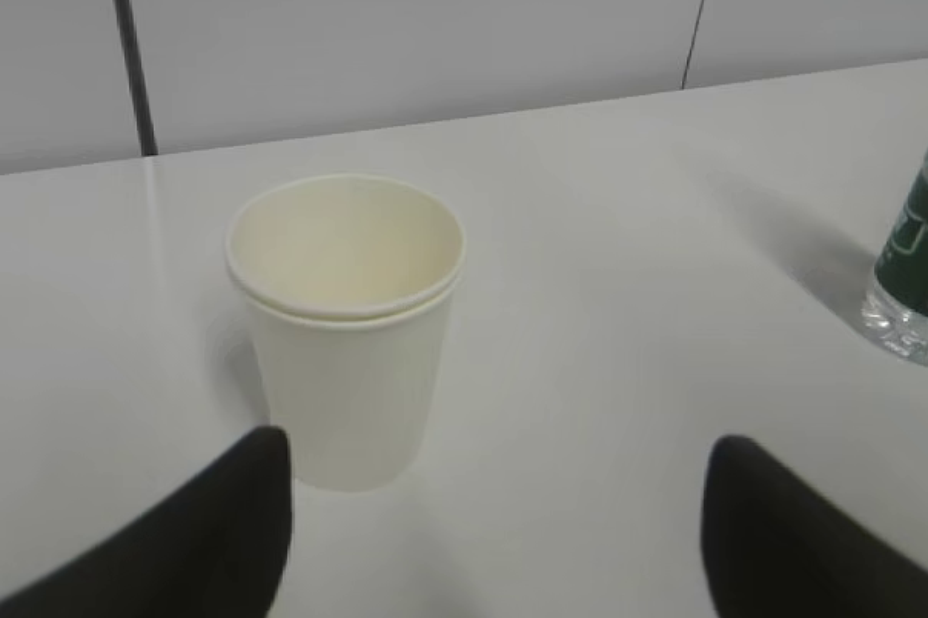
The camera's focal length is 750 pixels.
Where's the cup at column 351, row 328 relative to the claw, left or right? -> To bring the tool in line with the cup at column 351, row 328, nudge it left.
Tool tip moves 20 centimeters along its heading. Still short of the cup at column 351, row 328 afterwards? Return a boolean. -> False
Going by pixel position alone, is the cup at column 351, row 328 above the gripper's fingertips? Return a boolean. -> True.
